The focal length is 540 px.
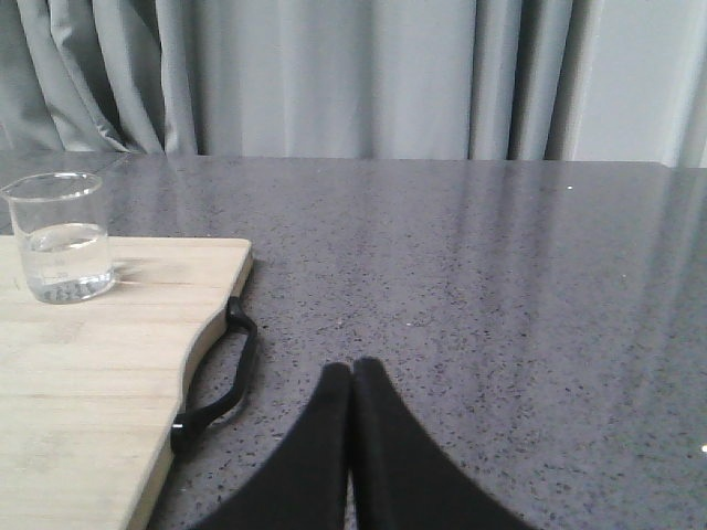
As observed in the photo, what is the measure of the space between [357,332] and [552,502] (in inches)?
5.44

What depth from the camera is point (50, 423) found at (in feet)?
0.693

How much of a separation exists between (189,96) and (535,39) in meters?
0.425

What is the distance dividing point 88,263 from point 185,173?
32.8cm

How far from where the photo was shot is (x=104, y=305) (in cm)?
29.8

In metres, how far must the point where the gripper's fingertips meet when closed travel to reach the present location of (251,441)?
0.129

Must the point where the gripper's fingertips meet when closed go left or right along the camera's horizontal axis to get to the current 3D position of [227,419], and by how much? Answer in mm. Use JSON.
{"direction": "left", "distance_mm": 58}

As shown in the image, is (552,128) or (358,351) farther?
(552,128)

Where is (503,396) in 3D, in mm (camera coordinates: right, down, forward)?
(70, 69, 262)

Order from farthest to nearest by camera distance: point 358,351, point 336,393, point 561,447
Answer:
point 358,351 > point 561,447 > point 336,393

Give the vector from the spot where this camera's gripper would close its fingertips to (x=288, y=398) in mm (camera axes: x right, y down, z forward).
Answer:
(-33, 36, 138)

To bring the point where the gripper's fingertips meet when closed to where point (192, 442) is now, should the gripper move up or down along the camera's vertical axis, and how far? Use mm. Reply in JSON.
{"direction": "down", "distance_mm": 47}

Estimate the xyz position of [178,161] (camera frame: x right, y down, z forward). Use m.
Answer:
(-0.218, -0.112, 0.663)

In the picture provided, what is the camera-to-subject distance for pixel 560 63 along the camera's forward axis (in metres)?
0.661

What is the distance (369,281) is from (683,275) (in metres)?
0.225

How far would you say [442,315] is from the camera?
33.3 cm

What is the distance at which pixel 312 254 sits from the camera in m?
0.414

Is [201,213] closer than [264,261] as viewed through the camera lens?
No

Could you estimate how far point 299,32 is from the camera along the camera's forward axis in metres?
0.638

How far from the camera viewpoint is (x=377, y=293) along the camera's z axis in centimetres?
35.7

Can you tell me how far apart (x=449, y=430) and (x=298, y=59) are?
52.6 centimetres

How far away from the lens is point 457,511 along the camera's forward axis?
0.211 feet

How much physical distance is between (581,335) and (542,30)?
46.0 cm

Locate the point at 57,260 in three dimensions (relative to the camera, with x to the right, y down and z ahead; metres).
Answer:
(-0.160, 0.004, 0.292)

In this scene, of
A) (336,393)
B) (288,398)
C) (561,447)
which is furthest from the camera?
(288,398)

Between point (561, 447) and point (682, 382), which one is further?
point (682, 382)

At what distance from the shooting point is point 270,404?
0.822ft
